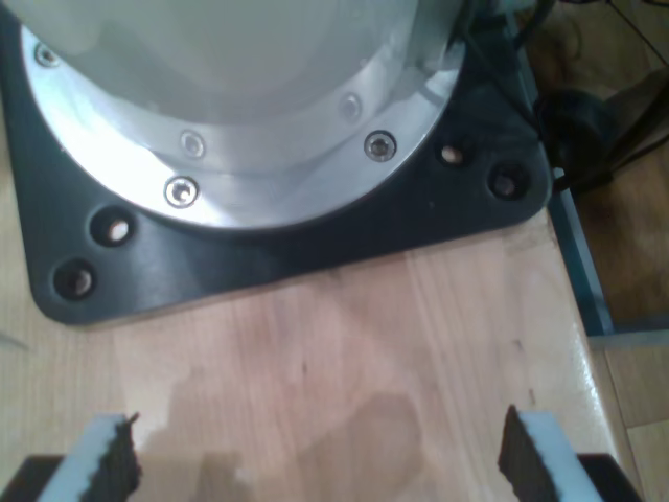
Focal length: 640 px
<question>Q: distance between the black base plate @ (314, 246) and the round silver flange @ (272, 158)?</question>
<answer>4.2 cm</answer>
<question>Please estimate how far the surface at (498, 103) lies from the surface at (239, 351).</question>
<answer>10.3 cm</answer>
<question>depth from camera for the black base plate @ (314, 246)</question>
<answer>16.7 cm</answer>
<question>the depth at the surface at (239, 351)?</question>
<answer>17.9 cm</answer>
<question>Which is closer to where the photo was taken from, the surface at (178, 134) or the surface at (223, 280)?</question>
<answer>The surface at (178, 134)</answer>
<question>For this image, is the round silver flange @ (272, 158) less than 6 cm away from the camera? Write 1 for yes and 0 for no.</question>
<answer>0</answer>
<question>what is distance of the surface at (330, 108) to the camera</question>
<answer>11.6 cm</answer>
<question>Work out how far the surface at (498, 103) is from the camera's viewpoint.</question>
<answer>18.5 cm</answer>
